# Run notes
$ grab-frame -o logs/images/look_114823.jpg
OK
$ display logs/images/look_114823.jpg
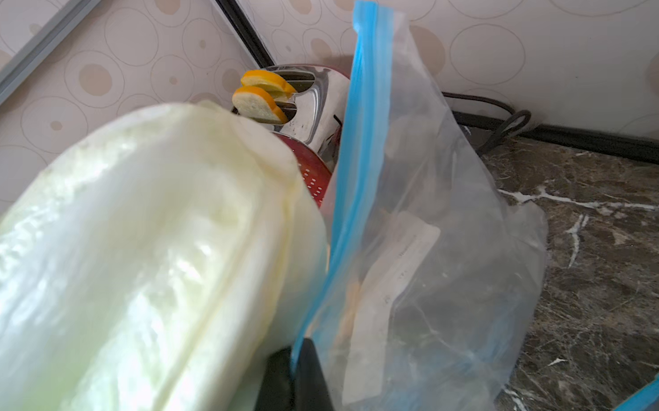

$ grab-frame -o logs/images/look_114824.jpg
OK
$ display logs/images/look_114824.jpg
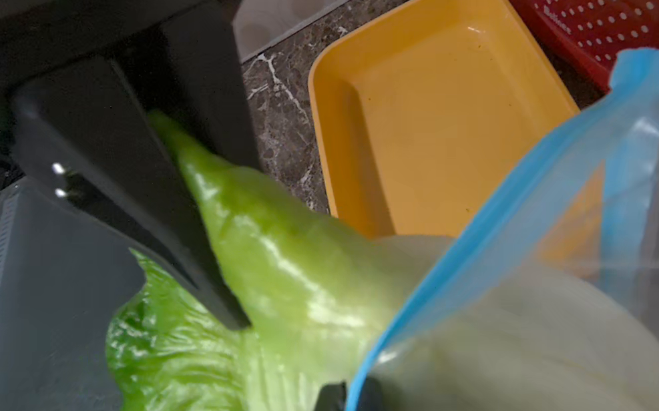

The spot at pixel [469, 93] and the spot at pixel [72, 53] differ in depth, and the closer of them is the spot at pixel [72, 53].
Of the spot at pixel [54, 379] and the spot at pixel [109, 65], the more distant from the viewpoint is the spot at pixel [54, 379].
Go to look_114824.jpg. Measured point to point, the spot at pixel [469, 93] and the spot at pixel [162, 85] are 0.461 m apart.
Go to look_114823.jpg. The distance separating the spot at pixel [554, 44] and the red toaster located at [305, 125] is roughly 0.336 m.
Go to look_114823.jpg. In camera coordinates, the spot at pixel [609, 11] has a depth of 0.360 m.
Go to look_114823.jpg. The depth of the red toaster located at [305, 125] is 0.432 m.
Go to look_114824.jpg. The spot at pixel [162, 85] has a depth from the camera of 0.124 m.
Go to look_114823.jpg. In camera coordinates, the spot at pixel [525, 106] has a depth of 0.516 m.
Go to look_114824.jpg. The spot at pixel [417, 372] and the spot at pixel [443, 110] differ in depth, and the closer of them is the spot at pixel [417, 372].
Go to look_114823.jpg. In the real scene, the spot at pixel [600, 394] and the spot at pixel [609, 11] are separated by 0.380 m, point to point.
